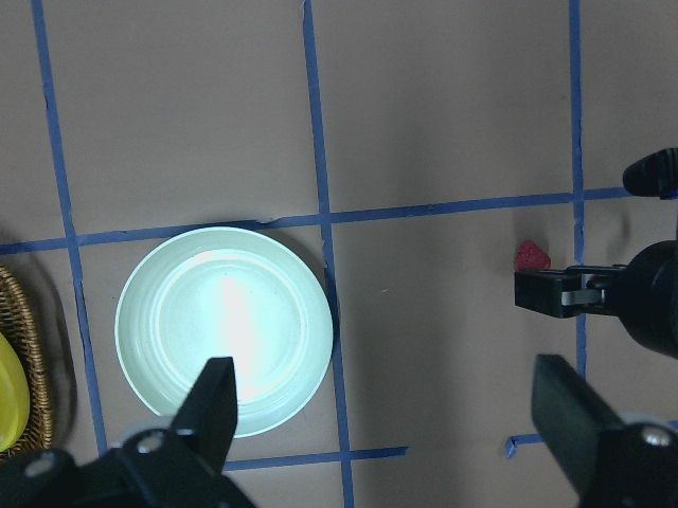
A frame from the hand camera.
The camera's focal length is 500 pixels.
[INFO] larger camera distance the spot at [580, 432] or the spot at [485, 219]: spot at [485, 219]
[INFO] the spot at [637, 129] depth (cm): 45.9
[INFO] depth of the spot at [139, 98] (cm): 44.8
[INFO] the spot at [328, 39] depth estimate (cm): 44.4
